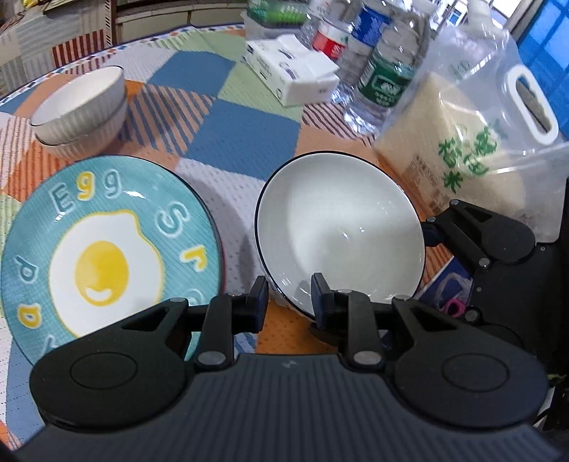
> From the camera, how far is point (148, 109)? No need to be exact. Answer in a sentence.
The estimated depth of point (148, 109) from the camera is 297 millimeters.
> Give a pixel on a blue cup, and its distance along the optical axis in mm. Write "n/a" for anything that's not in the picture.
n/a
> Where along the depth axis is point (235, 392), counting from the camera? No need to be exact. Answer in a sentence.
The depth of point (235, 392) is 49 millimeters.
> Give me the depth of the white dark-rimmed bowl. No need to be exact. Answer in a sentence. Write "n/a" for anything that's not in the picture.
By my estimate, the white dark-rimmed bowl is 196 millimeters from the camera.
